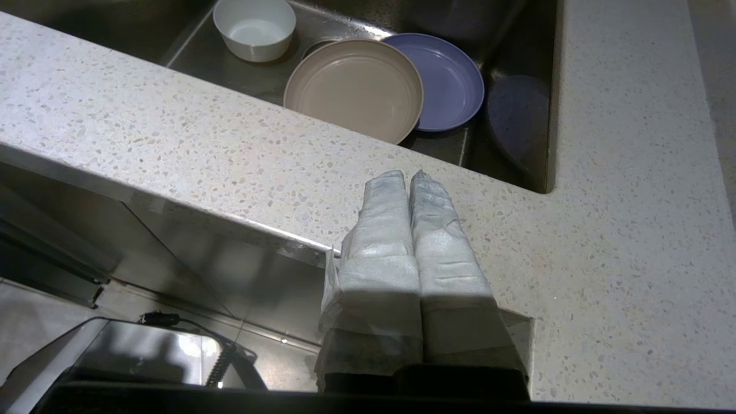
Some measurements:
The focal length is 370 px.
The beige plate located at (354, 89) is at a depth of 558 mm.
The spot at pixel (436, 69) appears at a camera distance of 631 mm.
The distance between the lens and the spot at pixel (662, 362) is 260 mm.
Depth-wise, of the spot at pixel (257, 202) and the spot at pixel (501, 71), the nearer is the spot at pixel (257, 202).
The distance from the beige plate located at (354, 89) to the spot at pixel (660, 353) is 471 mm.
